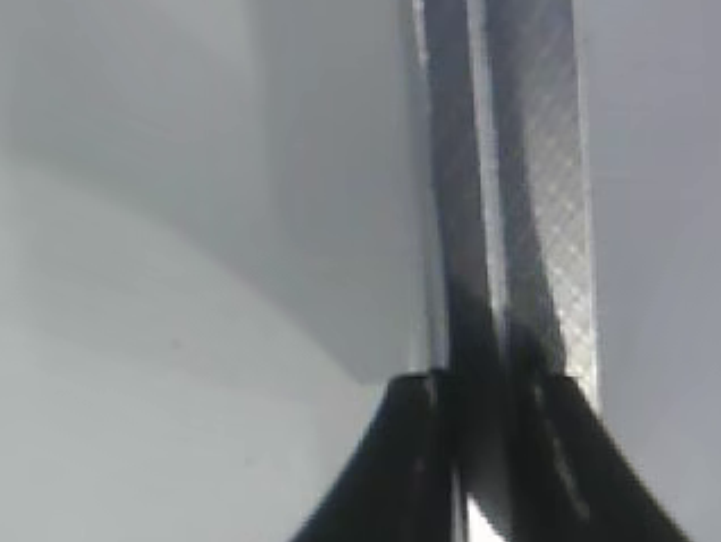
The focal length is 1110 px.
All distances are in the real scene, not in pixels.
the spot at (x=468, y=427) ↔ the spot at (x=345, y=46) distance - 51 mm
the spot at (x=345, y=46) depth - 138 mm
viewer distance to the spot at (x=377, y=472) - 97 mm
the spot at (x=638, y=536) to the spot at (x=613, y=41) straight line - 72 mm
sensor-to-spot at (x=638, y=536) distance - 86 mm
